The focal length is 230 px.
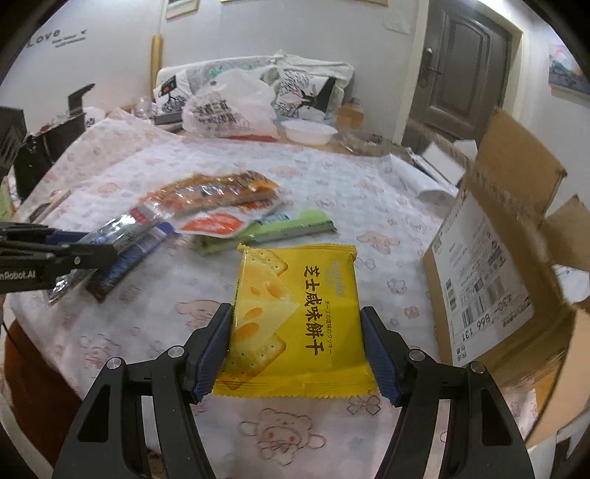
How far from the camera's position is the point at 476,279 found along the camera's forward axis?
0.381ft

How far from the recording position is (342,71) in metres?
1.18

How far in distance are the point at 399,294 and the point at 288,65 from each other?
5.652ft

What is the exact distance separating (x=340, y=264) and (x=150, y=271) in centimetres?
15.9

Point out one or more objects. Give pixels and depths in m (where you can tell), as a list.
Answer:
- green pack (273,230): 0.214 m
- open cardboard box (494,258)
- yellow cheese cracker pack (299,313): 0.113 m
- candy pack (122,243): 0.150 m

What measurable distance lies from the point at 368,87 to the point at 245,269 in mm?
1788

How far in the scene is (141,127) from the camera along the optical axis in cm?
42.2

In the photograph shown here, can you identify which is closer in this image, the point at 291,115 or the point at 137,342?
the point at 137,342

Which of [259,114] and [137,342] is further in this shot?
[259,114]

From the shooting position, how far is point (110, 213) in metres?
0.22

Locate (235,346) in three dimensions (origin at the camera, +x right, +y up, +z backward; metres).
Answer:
(-0.028, -0.045, -0.099)

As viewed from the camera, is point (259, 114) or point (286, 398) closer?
point (286, 398)

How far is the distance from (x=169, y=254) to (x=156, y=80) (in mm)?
2348

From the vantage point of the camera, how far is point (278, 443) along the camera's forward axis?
0.302 ft

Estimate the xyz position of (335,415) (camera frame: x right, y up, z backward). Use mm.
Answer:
(25, -98, -108)

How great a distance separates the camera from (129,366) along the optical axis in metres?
0.06

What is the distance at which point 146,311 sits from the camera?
0.14 meters

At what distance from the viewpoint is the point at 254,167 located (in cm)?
35.1
